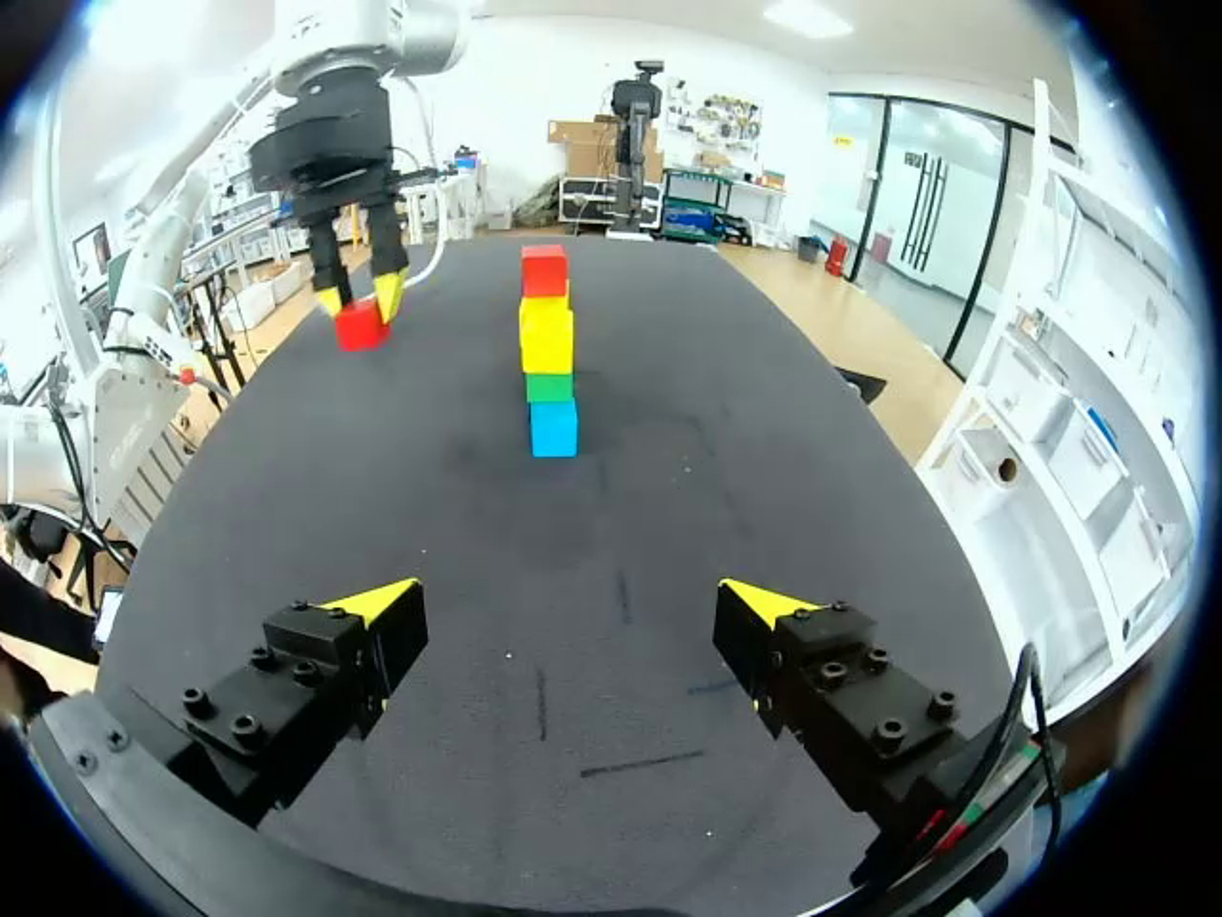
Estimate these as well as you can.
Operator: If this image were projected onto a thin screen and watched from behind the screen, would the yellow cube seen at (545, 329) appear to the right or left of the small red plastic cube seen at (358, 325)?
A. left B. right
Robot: A.
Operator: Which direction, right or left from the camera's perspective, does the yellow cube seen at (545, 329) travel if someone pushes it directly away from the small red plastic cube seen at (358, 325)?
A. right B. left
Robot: A.
